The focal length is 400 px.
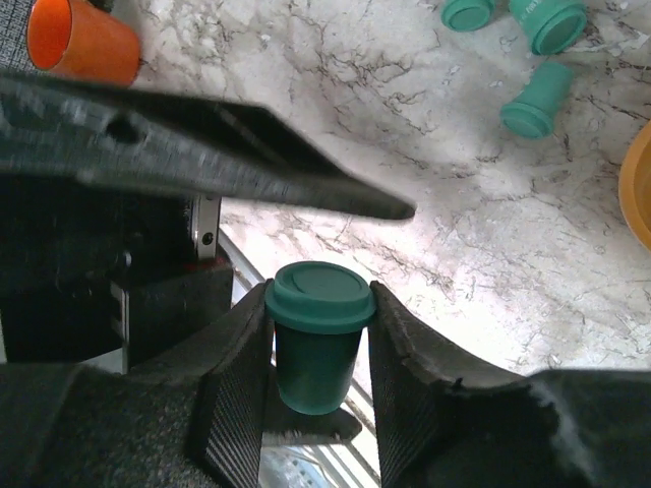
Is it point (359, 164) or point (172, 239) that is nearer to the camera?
point (172, 239)

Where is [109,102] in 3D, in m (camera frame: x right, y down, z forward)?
(-0.054, -0.035, 0.097)

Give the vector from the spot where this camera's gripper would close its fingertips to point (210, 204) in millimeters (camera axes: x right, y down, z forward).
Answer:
(-44, -35, 19)

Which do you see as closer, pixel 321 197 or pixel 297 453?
pixel 321 197

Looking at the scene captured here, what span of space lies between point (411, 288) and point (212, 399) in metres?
0.274

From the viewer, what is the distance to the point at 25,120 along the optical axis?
91 mm

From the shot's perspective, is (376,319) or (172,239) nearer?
(376,319)

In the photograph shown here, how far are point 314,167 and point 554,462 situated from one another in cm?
10.6

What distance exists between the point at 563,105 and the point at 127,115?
0.279m

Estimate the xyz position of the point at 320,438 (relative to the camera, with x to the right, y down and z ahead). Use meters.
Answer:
(-0.002, 0.069, 0.143)

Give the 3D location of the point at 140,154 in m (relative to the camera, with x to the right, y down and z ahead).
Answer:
(-0.048, -0.024, 0.102)

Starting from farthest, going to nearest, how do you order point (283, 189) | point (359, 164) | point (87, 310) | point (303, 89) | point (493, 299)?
1. point (303, 89)
2. point (359, 164)
3. point (493, 299)
4. point (87, 310)
5. point (283, 189)

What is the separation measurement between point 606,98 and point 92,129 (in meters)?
0.298

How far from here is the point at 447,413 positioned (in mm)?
51

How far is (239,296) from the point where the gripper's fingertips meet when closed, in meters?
0.272

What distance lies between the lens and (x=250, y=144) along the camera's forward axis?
0.127 metres

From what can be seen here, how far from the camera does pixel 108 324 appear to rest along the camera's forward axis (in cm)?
15.4

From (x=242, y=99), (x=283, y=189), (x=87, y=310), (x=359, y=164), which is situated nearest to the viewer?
(x=283, y=189)

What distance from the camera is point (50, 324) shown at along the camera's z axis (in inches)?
5.48

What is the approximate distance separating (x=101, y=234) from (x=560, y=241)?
0.274 metres

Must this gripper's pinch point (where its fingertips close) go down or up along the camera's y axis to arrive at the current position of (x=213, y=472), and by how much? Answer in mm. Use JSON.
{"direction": "down", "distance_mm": 22}

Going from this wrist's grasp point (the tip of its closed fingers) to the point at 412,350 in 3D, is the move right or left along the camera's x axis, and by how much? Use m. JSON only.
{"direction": "right", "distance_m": 0.024}

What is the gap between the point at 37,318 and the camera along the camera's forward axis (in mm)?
135

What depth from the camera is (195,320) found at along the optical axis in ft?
0.562

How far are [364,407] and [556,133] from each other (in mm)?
260

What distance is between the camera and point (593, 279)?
264 mm

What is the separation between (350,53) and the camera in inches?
13.57
